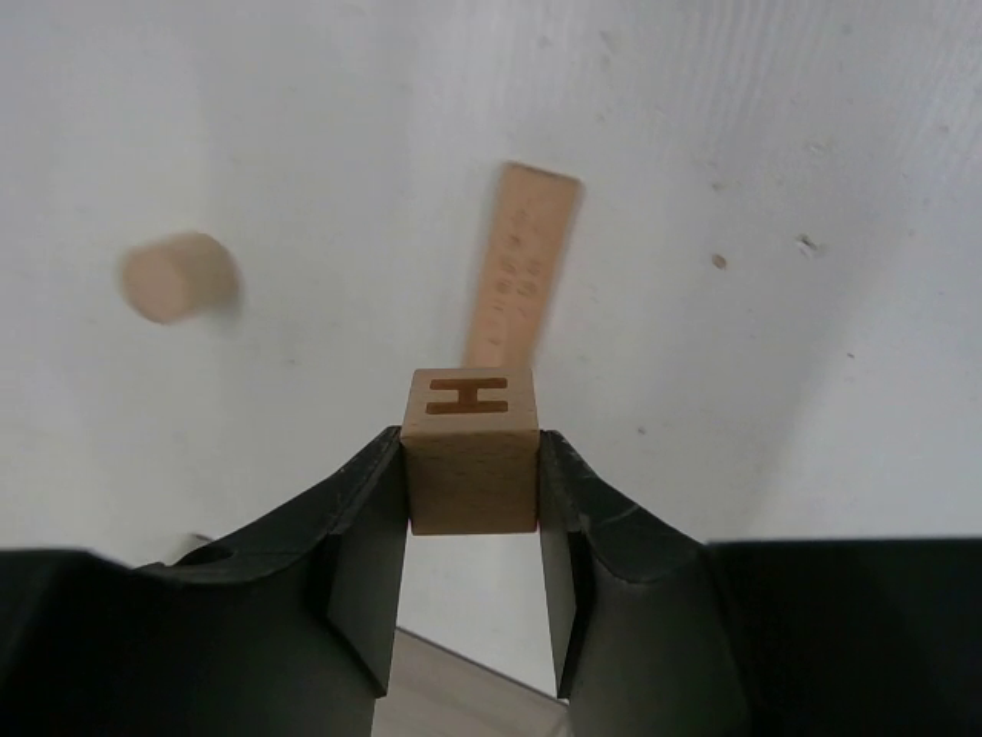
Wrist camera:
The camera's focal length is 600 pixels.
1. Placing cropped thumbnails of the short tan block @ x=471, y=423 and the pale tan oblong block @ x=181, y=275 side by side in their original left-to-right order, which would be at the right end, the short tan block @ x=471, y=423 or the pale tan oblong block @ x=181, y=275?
the short tan block
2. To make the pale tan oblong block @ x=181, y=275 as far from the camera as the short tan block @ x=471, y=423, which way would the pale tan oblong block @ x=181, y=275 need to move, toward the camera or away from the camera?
toward the camera
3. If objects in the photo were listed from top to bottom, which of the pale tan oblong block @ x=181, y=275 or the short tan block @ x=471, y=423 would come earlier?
the pale tan oblong block
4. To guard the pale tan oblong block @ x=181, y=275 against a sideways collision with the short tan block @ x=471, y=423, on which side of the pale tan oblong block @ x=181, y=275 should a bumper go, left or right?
right
